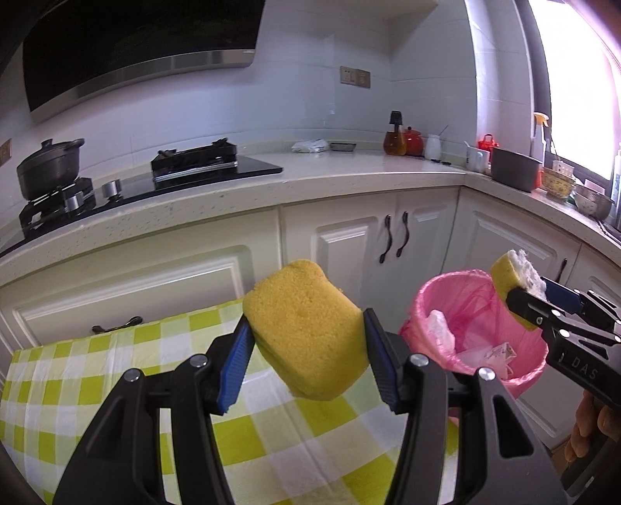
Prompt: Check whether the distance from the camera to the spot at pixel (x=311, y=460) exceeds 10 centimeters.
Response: yep

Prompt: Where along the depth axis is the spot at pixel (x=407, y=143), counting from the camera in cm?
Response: approximately 87.6 centimeters

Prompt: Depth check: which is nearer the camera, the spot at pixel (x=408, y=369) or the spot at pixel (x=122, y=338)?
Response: the spot at pixel (x=408, y=369)

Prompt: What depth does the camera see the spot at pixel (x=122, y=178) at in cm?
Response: approximately 65.9 centimeters

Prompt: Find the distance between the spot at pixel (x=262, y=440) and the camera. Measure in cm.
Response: approximately 20.3 centimeters

